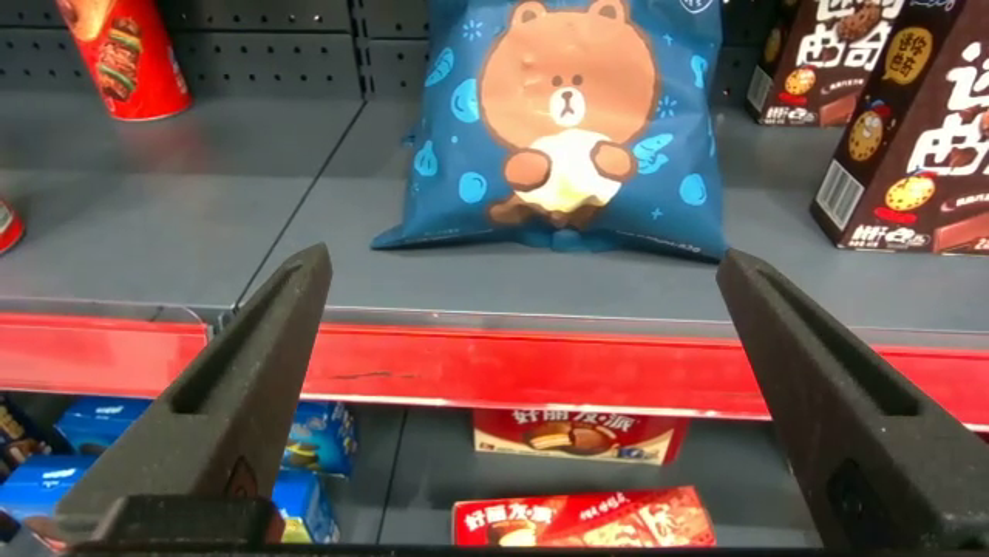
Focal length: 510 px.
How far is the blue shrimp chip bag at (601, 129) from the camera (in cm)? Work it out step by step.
Real size: about 14.9 cm
Endpoints: (416, 129), (711, 129)
Size in pixels = 711 - 416 = 295 px
Distance from the camera = focal length * real size / size in pixels = 510 * 14.9 / 295 = 25.8 cm
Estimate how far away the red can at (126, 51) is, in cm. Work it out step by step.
Real size: about 6.4 cm
Endpoints: (88, 68), (167, 35)
Size in pixels = sqrt((167 - 88)^2 + (68 - 35)^2) = 86 px
Distance from the camera = focal length * real size / size in pixels = 510 * 6.4 / 86 = 38.0 cm
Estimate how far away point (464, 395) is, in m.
0.251
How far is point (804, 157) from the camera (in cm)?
38.4
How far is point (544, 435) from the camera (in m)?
0.622
